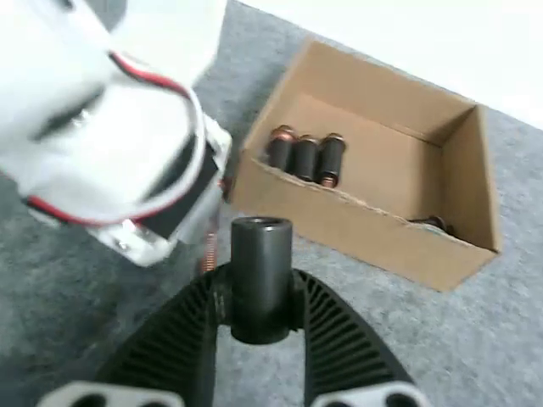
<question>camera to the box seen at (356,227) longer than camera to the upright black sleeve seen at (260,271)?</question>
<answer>Yep</answer>
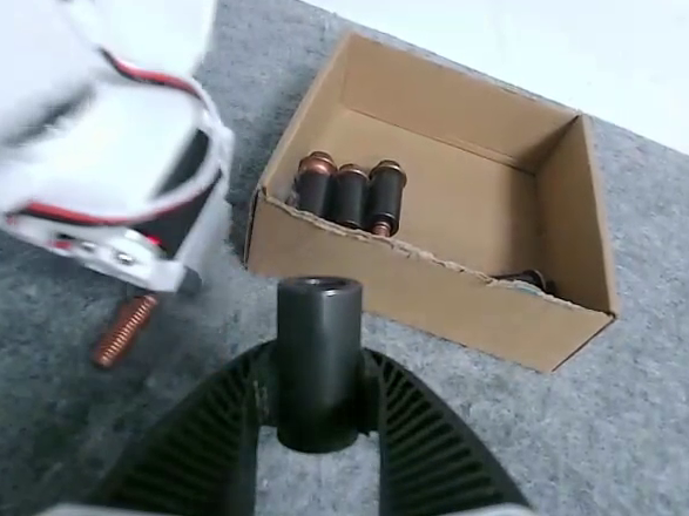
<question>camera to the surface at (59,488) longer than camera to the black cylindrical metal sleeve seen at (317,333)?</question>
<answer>Yep</answer>
